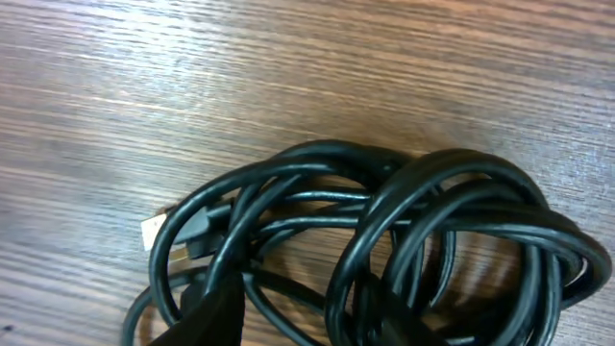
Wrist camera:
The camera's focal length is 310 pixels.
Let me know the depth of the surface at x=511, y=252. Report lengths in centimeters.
Roughly 12.2 cm.
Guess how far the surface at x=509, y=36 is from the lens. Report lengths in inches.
Roughly 4.0 in.
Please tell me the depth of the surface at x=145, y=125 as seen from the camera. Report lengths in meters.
Roughly 0.121 m.
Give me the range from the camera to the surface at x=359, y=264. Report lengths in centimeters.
Roughly 8.7 cm.
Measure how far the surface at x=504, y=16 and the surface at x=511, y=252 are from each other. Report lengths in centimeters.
Roughly 8.7 cm.
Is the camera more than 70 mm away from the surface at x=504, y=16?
Yes.
